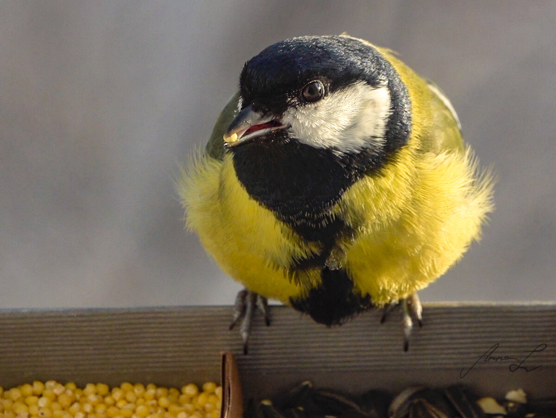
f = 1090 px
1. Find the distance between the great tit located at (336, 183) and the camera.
About 228 millimetres.
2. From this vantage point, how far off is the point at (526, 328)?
About 242 millimetres.
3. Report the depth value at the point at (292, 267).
About 239 millimetres.
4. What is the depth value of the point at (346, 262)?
About 238 millimetres.
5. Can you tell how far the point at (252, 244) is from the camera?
About 240 millimetres.
